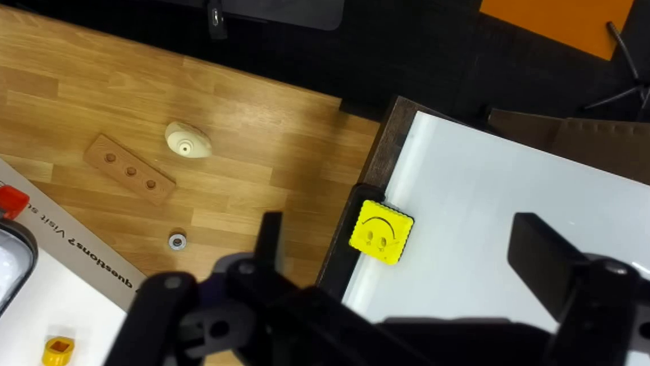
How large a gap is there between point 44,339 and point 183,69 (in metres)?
0.365

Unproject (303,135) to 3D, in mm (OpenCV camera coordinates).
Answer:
(-32, -70, 609)

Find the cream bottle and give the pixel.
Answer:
[188, 140]

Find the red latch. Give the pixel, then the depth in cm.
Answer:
(5, 200), 41.6 cm

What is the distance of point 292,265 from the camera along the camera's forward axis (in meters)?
0.669

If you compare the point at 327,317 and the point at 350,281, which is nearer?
the point at 327,317

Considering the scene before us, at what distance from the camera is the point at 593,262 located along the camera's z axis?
120 mm

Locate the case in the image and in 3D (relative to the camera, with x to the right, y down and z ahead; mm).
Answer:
(9,250), at (-304, 66, 402)

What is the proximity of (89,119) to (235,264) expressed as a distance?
20.00 inches

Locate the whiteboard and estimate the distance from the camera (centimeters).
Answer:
(457, 198), 39.8 centimeters

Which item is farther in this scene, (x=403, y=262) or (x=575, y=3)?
(x=575, y=3)

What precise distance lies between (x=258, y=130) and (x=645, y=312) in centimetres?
52.0

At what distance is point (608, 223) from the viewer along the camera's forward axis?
12.99 inches

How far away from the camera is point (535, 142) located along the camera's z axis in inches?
46.41

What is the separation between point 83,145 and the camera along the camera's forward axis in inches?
21.09

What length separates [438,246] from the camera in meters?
0.406

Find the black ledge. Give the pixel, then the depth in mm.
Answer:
[339, 272], 457 mm

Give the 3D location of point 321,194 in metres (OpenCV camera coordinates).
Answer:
(-0.006, 0.018, 0.645)

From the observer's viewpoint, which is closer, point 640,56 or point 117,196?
point 117,196

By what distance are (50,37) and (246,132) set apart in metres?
0.258

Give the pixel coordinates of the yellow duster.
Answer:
(382, 232)

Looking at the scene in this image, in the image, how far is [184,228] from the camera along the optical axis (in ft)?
1.976

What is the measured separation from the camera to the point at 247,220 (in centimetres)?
62.5
